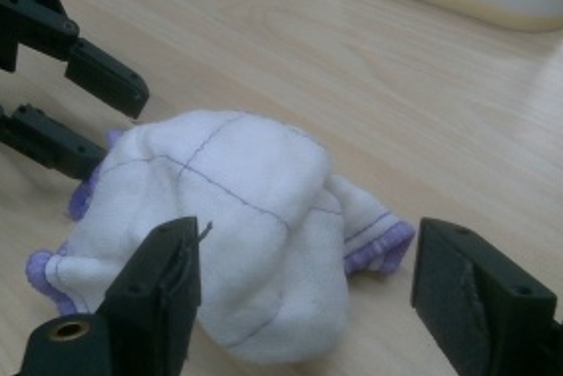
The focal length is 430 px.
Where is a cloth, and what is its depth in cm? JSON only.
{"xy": [227, 227], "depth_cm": 12.1}
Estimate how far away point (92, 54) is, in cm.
20.5
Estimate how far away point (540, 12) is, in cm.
25.6
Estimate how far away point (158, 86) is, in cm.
25.9
